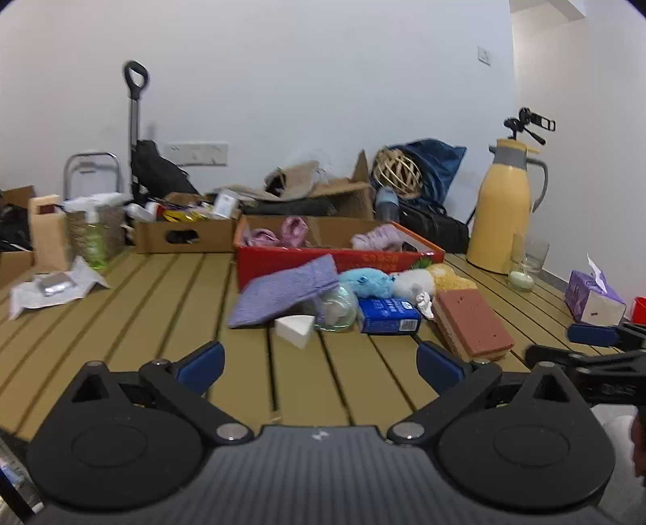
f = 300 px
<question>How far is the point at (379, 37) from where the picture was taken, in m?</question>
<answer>Around 0.980 metres.</answer>
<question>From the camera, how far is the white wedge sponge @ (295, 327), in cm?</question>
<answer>The white wedge sponge @ (295, 327) sits about 31.5 centimetres away.</answer>
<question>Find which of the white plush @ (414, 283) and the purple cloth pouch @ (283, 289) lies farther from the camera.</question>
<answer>It's the white plush.</answer>
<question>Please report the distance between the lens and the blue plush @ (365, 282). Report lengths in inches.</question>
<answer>14.7 inches from the camera.</answer>
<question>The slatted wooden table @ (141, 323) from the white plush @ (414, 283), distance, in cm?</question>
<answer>I get 36.1 centimetres.</answer>
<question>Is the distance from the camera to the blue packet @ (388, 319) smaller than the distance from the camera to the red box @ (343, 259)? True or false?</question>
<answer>true</answer>
